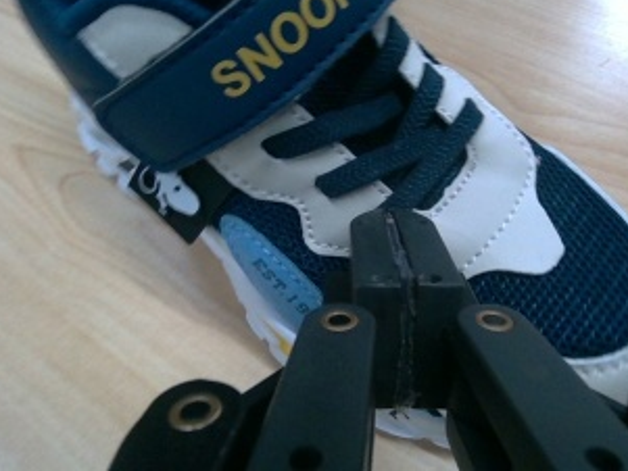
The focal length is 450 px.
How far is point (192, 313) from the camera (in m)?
0.15
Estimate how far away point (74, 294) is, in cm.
15.8
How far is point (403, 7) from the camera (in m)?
0.23
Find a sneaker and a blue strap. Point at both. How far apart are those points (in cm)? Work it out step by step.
Sneaker: at (211, 128), depth ≈ 11.8 cm
Blue strap: at (253, 59), depth ≈ 10.9 cm
Gap across the image ≈ 1.9 cm
Depth gap = 11.8 - 10.9 = 0.9 cm
Distance = √(gap across the image² + depth gap²) = √(1.9² + 0.9²) = 2.1 cm
